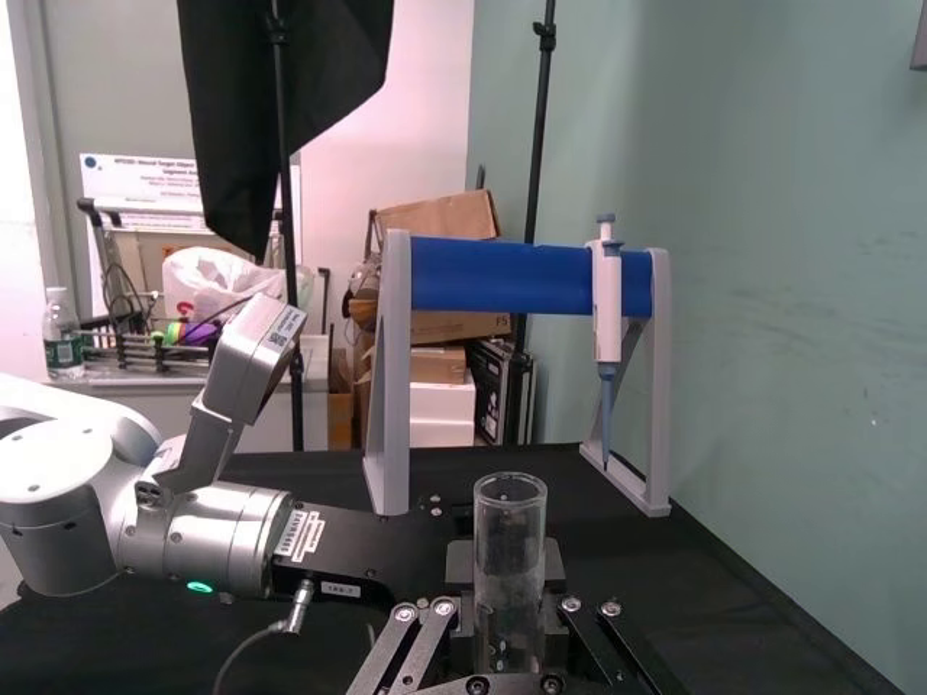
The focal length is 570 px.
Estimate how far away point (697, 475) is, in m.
1.042
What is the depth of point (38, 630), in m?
0.396
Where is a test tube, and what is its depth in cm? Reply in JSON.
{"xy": [510, 549], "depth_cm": 14.4}
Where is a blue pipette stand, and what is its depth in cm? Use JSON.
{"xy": [514, 274], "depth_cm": 55.6}
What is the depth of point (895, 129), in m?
0.673
